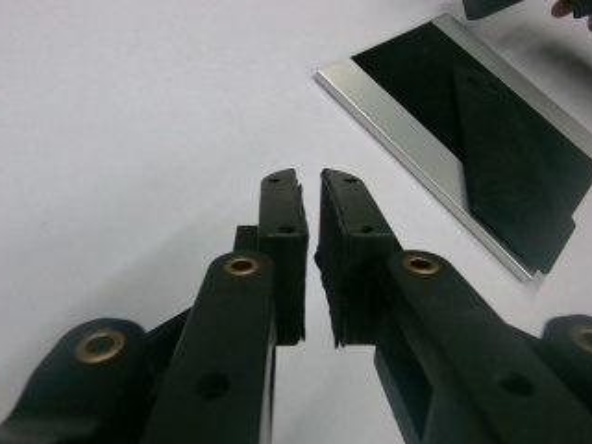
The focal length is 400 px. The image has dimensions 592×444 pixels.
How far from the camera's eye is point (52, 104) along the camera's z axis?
0.556 feet

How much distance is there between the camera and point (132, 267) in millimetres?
147

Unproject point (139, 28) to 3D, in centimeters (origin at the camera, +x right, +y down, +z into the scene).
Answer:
(-8.3, -10.3, 20.9)

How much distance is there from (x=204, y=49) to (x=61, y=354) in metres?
0.197

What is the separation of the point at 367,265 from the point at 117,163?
12.5 centimetres

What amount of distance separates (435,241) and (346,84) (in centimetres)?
10.7

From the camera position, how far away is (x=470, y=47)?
12.16 inches

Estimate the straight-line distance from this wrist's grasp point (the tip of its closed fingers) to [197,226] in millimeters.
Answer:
70

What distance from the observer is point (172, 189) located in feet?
0.552

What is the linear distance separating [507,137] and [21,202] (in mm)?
260

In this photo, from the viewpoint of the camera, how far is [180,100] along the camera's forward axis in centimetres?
19.4

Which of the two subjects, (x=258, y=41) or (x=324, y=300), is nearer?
(x=324, y=300)

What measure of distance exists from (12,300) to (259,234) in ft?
0.326

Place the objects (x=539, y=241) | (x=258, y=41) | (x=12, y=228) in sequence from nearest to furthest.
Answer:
(x=12, y=228), (x=539, y=241), (x=258, y=41)

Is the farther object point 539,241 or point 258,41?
point 258,41

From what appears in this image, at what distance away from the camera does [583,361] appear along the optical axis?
5.9 cm

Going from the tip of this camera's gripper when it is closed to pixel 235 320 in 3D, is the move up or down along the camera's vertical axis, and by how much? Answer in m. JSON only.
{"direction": "down", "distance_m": 0.020}

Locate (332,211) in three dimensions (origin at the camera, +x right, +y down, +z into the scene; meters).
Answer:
(0.009, -0.002, 0.098)

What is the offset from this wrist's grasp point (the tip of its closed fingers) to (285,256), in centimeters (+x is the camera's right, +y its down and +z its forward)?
(-0.3, 1.2, -2.4)

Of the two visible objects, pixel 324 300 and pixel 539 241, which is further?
pixel 539 241

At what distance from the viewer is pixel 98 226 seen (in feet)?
0.492

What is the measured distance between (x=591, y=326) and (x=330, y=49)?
22.9 cm

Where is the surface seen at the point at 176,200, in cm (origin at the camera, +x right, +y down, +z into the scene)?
(-5.0, -0.9, 16.6)

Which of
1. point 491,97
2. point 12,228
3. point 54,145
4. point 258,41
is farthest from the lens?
point 491,97

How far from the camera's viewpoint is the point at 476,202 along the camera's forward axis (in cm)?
21.3

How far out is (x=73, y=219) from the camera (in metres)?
0.148

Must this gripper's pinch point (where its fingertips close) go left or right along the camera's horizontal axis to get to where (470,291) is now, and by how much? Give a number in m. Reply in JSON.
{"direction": "right", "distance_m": 0.029}
